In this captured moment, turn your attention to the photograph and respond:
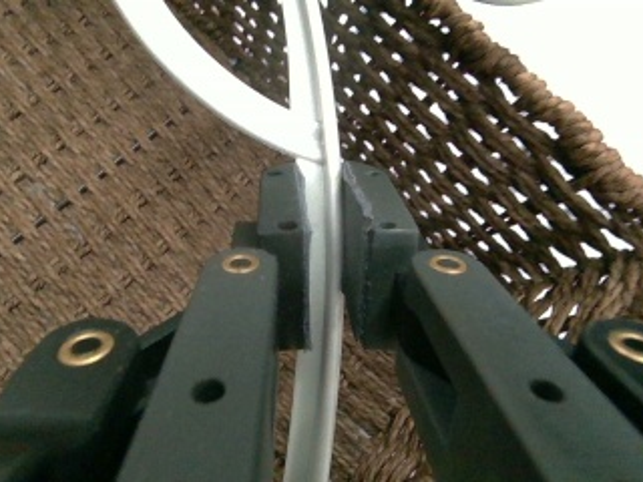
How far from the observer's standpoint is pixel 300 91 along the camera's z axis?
10.7 centimetres

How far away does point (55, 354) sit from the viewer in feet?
0.190

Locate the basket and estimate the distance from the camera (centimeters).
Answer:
[21, 151], 20.2 centimeters

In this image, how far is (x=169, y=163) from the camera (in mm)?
221

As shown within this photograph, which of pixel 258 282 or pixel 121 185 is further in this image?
pixel 121 185

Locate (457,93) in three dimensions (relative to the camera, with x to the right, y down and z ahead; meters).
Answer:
(0.048, -0.053, 0.159)

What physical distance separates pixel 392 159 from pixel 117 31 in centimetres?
16.7

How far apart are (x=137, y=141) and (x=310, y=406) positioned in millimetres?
176

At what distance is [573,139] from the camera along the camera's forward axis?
0.462 feet

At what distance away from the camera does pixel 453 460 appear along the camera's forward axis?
6.4 cm

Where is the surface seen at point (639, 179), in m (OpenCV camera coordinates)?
(0.098, -0.019, 0.139)

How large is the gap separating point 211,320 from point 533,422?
0.042 m

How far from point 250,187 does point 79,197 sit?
0.084 meters

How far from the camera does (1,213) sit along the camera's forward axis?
192 millimetres

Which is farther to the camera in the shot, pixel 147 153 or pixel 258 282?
pixel 147 153

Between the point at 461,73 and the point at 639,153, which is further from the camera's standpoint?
the point at 639,153

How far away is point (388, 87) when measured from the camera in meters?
0.179

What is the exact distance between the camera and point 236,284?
0.071 meters
